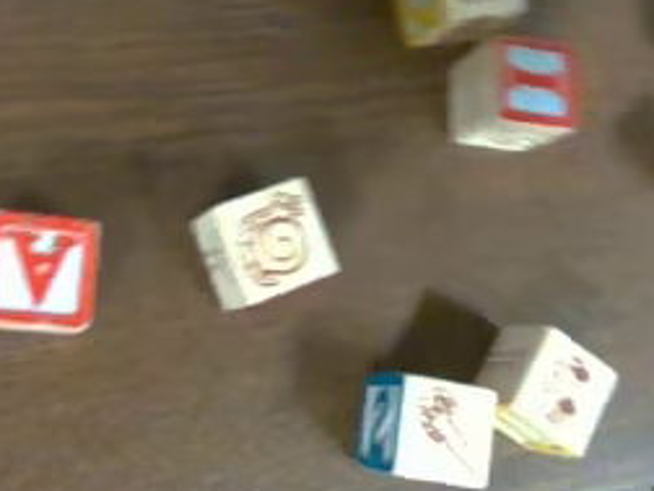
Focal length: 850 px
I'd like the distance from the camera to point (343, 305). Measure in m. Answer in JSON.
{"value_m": 0.285}
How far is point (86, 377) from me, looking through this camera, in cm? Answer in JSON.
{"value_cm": 25.1}
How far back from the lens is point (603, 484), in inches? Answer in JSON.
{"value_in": 12.3}
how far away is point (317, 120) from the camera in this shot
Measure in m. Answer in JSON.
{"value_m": 0.291}
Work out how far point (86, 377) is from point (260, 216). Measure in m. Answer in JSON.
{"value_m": 0.072}
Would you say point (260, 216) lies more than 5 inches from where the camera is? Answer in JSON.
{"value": true}
